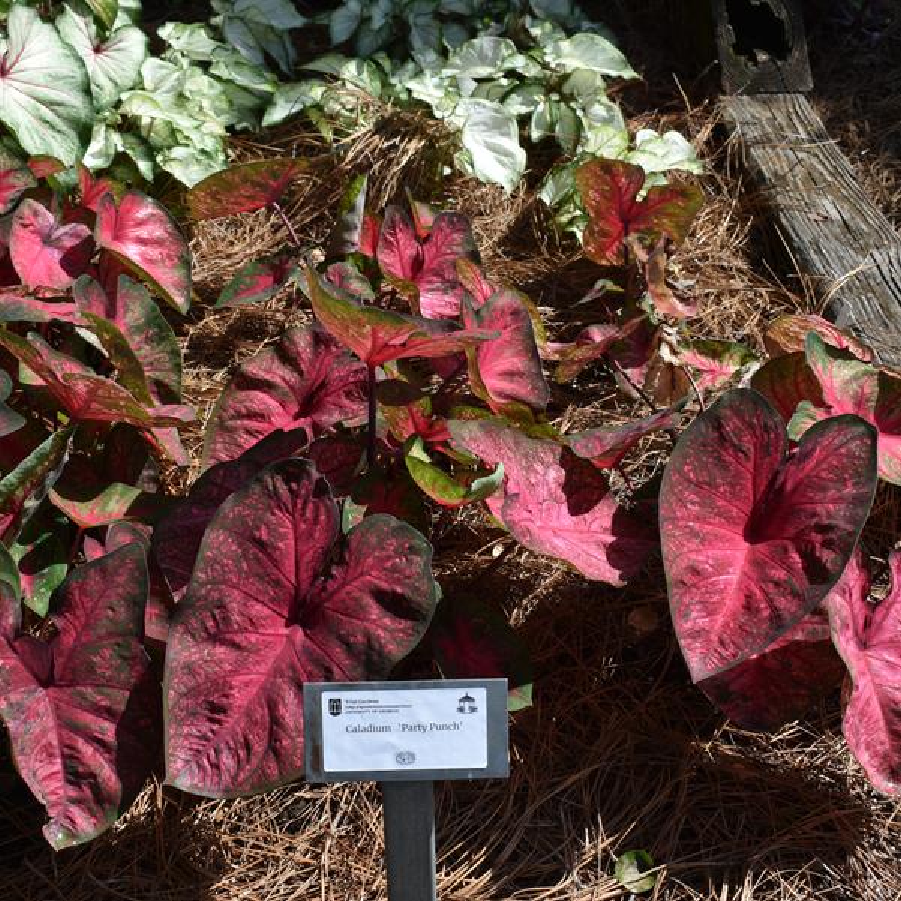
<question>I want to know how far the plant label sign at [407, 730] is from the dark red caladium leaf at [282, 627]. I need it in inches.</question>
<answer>roughly 5.0 inches</answer>
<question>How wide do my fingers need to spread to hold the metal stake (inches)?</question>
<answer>roughly 1.3 inches</answer>
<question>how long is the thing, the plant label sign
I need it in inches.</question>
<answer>roughly 5.0 inches</answer>
